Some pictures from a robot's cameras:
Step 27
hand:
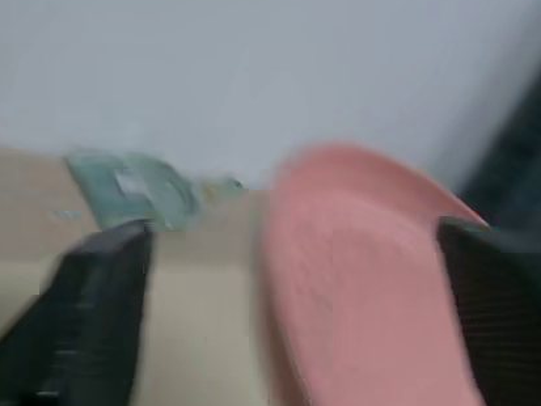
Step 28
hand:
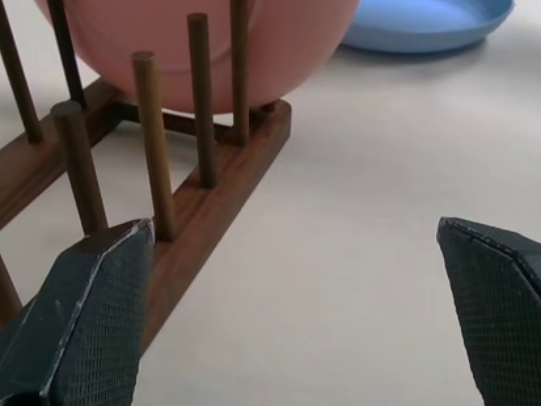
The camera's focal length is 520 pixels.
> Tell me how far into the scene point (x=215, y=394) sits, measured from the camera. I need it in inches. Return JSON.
{"result_in": 6}
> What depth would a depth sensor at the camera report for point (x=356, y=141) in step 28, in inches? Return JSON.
{"result_in": 11}
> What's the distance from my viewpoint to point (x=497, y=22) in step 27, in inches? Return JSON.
{"result_in": 34}
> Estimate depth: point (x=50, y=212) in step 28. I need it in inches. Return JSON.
{"result_in": 9}
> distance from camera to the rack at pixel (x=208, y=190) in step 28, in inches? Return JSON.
{"result_in": 8}
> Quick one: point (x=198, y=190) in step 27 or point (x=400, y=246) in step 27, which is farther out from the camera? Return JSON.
{"result": "point (x=198, y=190) in step 27"}
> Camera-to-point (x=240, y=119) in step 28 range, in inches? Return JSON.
{"result_in": 9}
